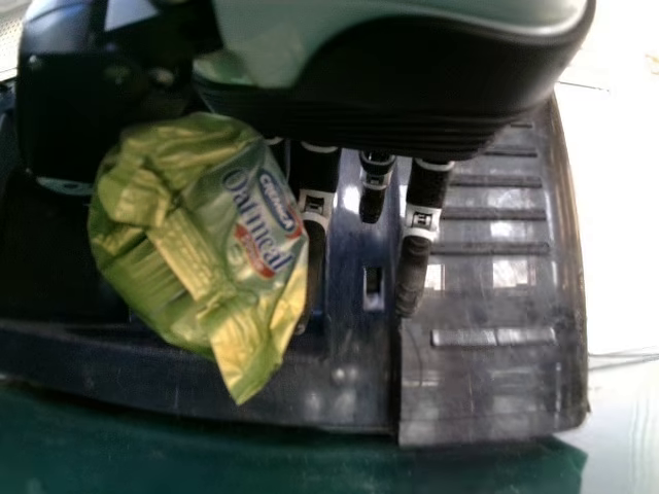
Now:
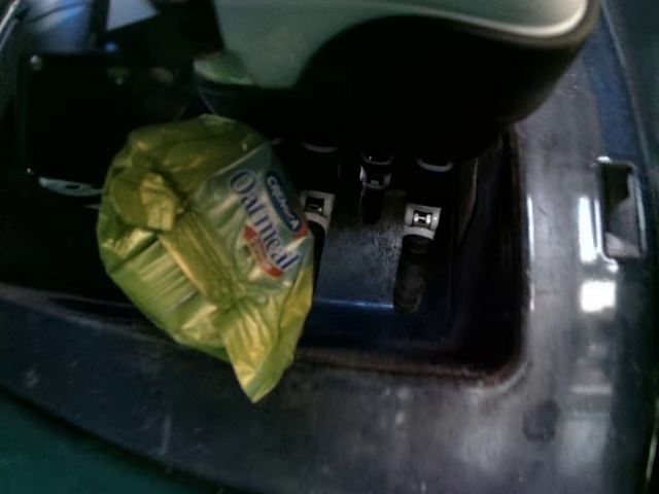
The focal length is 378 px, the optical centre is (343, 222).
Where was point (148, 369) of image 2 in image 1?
[166, 368]
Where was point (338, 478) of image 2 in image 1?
[254, 406]
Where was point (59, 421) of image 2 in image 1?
[110, 404]
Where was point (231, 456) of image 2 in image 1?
[209, 402]
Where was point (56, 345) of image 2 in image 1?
[106, 362]
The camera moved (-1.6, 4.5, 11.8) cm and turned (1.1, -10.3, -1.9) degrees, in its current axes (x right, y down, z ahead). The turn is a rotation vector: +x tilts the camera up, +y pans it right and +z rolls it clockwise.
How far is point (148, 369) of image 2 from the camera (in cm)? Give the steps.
Match in image 1: (166, 368)
Lens distortion: too large to triangulate
Depth ≈ 8.9 cm
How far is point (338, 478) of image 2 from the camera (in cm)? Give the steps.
Match in image 1: (254, 406)
Lens distortion: too large to triangulate
Depth ≈ 7.1 cm
